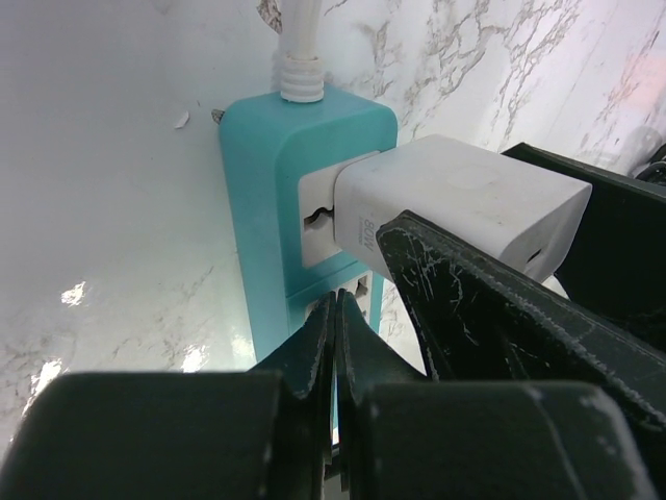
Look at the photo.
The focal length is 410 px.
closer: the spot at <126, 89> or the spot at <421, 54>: spot at <126, 89>
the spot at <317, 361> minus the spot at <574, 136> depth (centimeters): -24.2
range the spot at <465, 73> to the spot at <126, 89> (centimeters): 15.4
